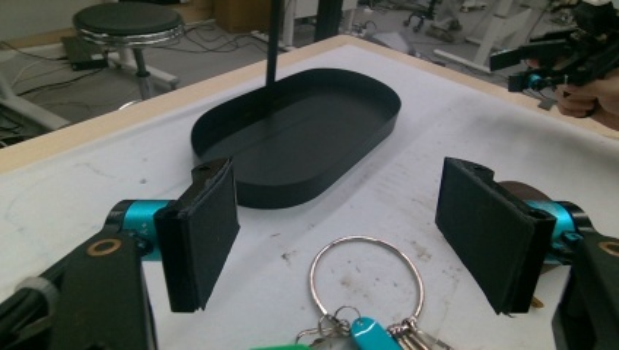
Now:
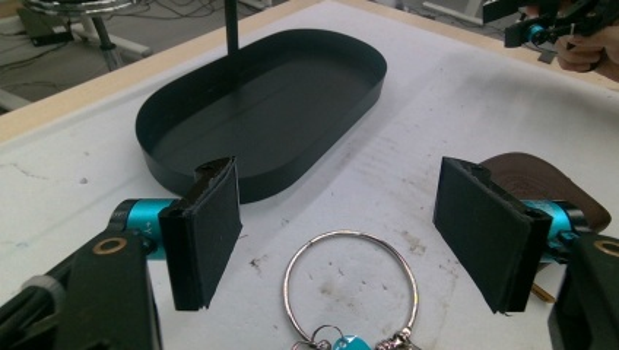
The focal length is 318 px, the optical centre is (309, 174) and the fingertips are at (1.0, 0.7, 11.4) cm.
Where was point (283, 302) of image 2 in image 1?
[309, 288]
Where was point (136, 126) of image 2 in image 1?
[191, 138]
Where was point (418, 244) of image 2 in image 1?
[424, 252]
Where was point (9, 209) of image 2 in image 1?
[85, 199]
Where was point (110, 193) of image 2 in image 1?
[164, 192]
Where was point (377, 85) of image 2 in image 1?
[391, 119]
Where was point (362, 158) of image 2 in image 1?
[378, 179]
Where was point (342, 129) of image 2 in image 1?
[361, 153]
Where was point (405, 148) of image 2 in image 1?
[415, 173]
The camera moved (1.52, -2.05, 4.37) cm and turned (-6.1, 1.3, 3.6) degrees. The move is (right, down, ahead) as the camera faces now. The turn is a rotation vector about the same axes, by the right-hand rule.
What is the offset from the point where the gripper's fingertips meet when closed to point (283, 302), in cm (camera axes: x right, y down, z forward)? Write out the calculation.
Same point in image 1: (309, 288)
Lens distortion: small
With the camera's turn undone = (309, 288) rotated by (6.1, -1.3, -3.6) degrees = (308, 251)
Parallax in y = 251 - 302 = -51 px
Pixels from centre = 251 - 174 = 77 px
Depth = (focal length * move down - pixels from centre * move ahead) / parallax = (318 * (-2.05) - 77 * 4.37) / (-51) = (-651.9 - 336.49) / (-51) = -988.39 / (-51) = 19.4 cm
Right of the camera = (x - centre x) * depth / focal length = (283 - 309) * 19.4 / 318 = -1.6 cm
Down from the camera = (y - centre y) * depth / focal length = (302 - 174) * 19.4 / 318 = 7.8 cm
Offset = (right, down, depth) - fingertips = (-1.6, 7.8, 19.4) - (1.0, 0.7, 11.4) = (-2.6, 7.1, 8.0) cm
If I closed now, would that point be between the fingertips? no
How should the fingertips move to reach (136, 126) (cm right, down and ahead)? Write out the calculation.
Same point in image 1: (191, 138)
Lens distortion: small
With the camera's turn undone = (191, 138) rotated by (6.1, -1.3, -3.6) degrees = (177, 111)
Parallax in x = 177 - 136 = 41 px
Pixels from centre = 177 - 309 = -132 px
Depth = (focal length * move right - pixels from centre * move ahead) / parallax = (318 * 1.52 - (-132) * 4.37) / 41 = (483.36 - (-576.84)) / 41 = 1060.2 / 41 = 25.9 cm
Right of the camera = (x - centre x) * depth / focal length = (136 - 309) * 25.9 / 318 = -14.1 cm
Down from the camera = (y - centre y) * depth / focal length = (126 - 174) * 25.9 / 318 = -3.9 cm
Offset = (right, down, depth) - fingertips = (-14.1, -3.9, 25.9) - (1.0, 0.7, 11.4) = (-15.1, -4.6, 14.5) cm
If I closed now, would that point be between the fingertips? no
